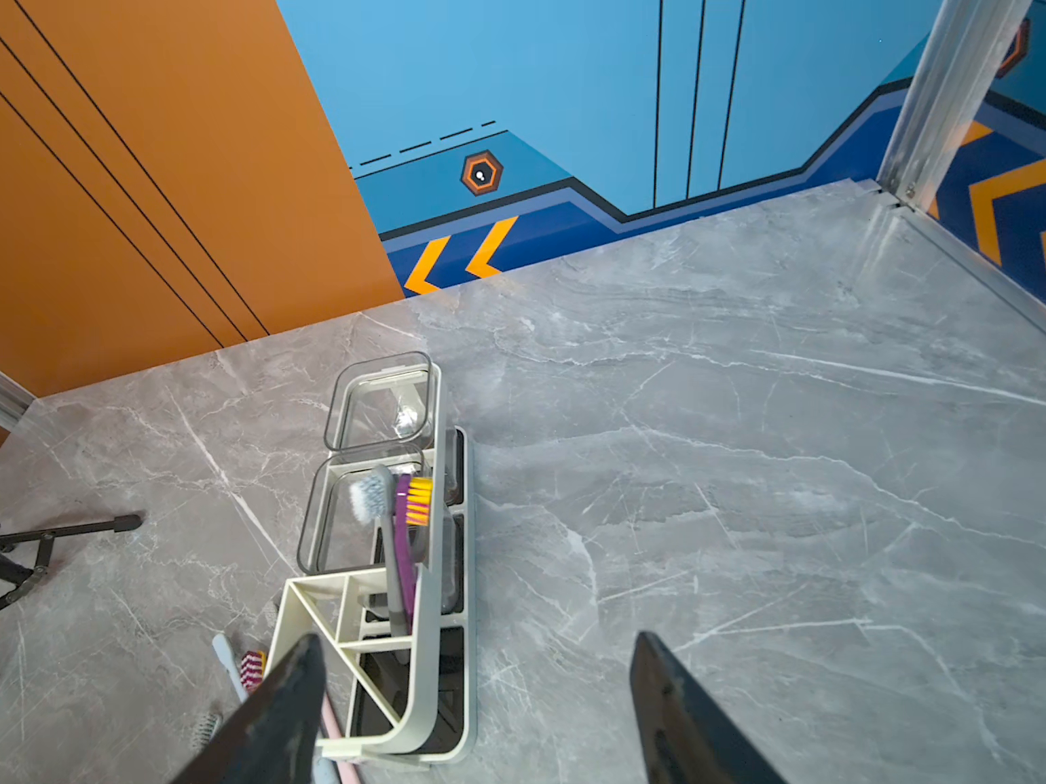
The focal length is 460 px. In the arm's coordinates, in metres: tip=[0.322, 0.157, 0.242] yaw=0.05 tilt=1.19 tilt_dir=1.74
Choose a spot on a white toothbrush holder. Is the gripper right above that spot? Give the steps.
White toothbrush holder: pixel (436, 635)
Going straight down, the gripper lands at: (589, 760)
Error right in the picture ≈ -0.063 m
Error up in the picture ≈ 0.042 m
Picture right, in the arm's axes = (cos(yaw), sin(yaw)) = (cos(0.05), sin(0.05)) = (0.999, 0.050)
Picture up, in the arm's axes = (-sin(yaw), cos(yaw)) = (-0.050, 0.999)
Move = error right × picture right + error up × picture up = -0.063 × (0.999, 0.050) + 0.042 × (-0.050, 0.999) = (-0.065, 0.039) m
Target = tip + move = (0.322, 0.157) + (-0.065, 0.039) = (0.257, 0.196) m
Distance to move = √((-0.065)² + 0.039²) = 0.076 m
Lined up (within 0.02 m)? 0.076 ≥ 0.02, so no
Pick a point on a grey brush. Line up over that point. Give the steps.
Grey brush: pixel (387, 521)
Going straight down, the gripper lands at: (589, 760)
Error right in the picture ≈ -0.060 m
Error up in the picture ≈ 0.066 m
Picture right, in the arm's axes = (cos(yaw), sin(yaw)) = (cos(0.05), sin(0.05)) = (0.999, 0.050)
Picture up, in the arm's axes = (-sin(yaw), cos(yaw)) = (-0.050, 0.999)
Move = error right × picture right + error up × picture up = -0.060 × (0.999, 0.050) + 0.066 × (-0.050, 0.999) = (-0.063, 0.063) m
Target = tip + move = (0.322, 0.157) + (-0.063, 0.063) = (0.259, 0.220) m
Distance to move = √((-0.063)² + 0.063²) = 0.089 m
Lined up before the move (within 0.02 m)? 0.089 ≥ 0.02, so no
